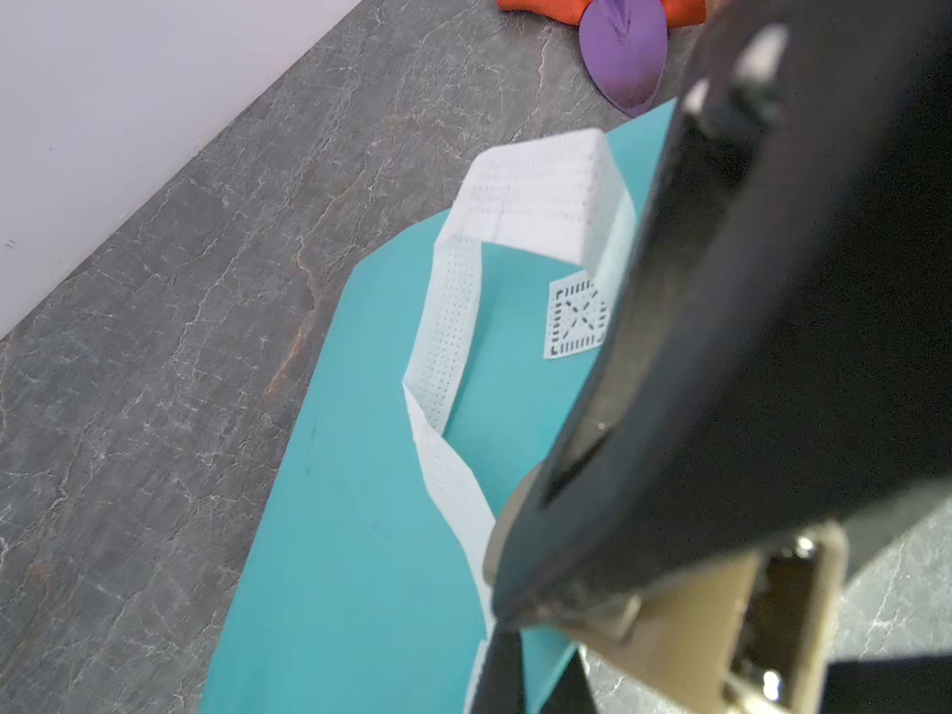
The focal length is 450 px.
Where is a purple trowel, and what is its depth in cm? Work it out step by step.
Position in the image: (625, 20)
Edge pixels: (582, 52), (665, 52)
Apparent size = 665 − 582 = 83 px
True size ≈ 6.9 cm
Depth = focal length × true size ÷ apparent size = 450 × 6.9 ÷ 83 = 37.4 cm
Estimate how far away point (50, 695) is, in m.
0.294
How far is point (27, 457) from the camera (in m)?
0.327
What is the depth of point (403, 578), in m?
0.144
